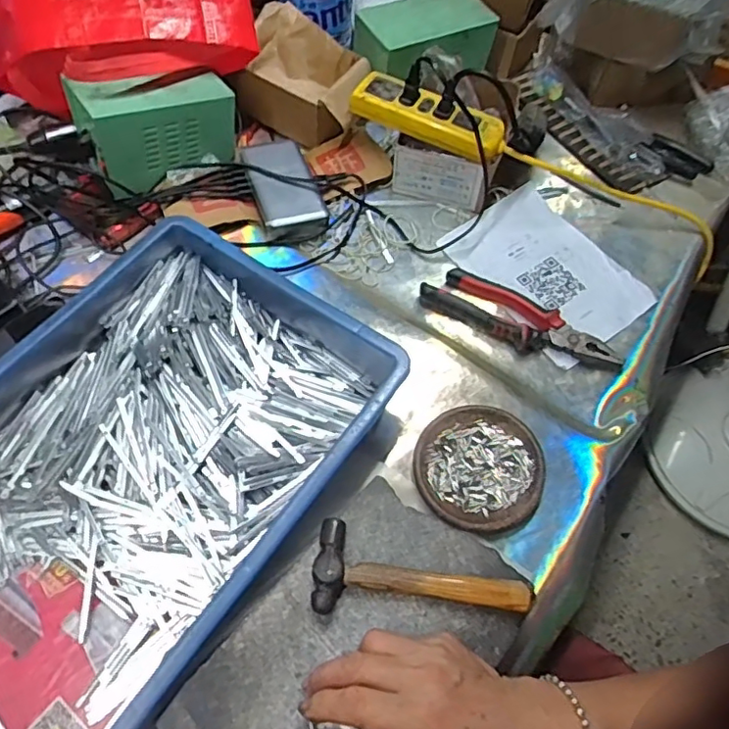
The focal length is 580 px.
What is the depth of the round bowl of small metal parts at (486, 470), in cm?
52.9
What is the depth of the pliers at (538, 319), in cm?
61.7
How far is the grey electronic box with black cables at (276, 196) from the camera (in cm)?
68.6
